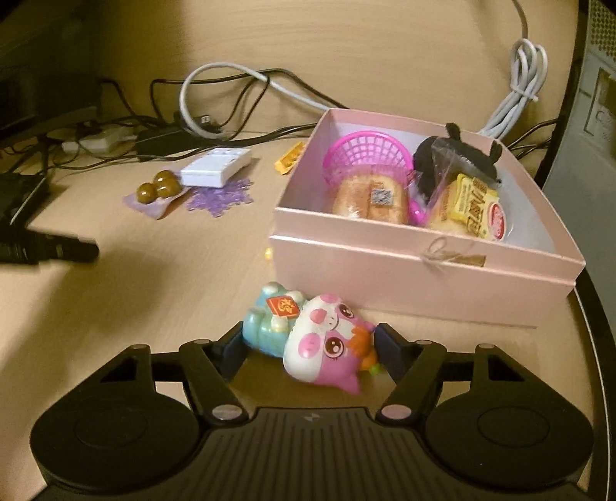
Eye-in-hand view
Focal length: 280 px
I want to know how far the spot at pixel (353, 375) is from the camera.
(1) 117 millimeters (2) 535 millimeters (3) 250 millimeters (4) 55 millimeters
1

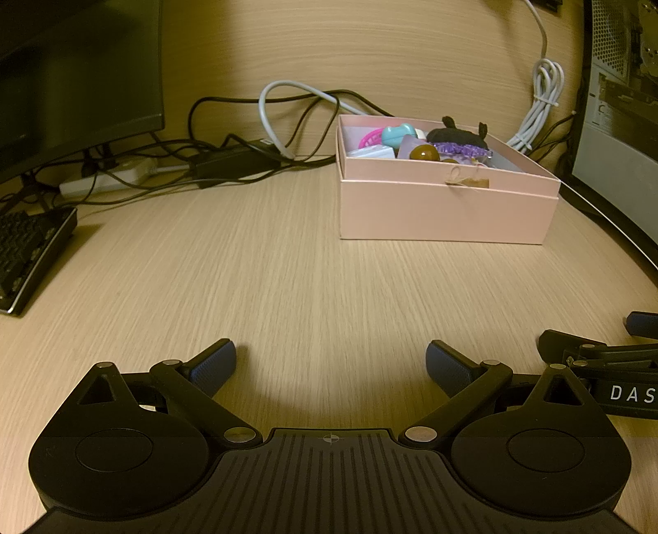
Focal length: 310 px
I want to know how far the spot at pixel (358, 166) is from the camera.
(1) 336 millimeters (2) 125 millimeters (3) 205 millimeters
3

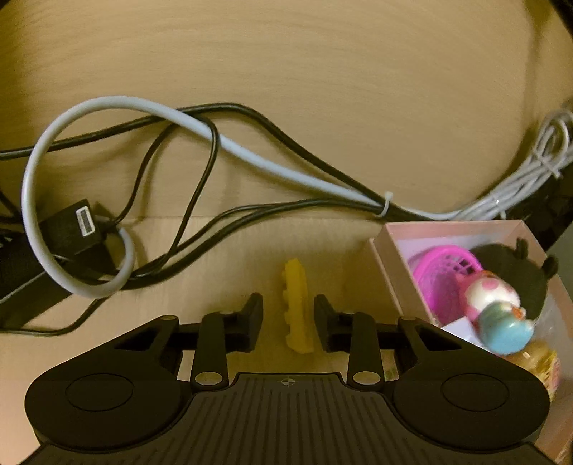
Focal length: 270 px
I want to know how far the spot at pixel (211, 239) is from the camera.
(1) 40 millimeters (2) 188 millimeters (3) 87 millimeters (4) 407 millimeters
2

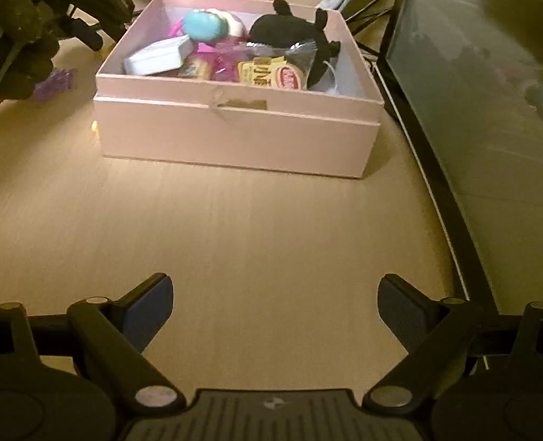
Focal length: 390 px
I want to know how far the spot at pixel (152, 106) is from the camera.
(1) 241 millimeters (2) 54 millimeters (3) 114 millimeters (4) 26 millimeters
1

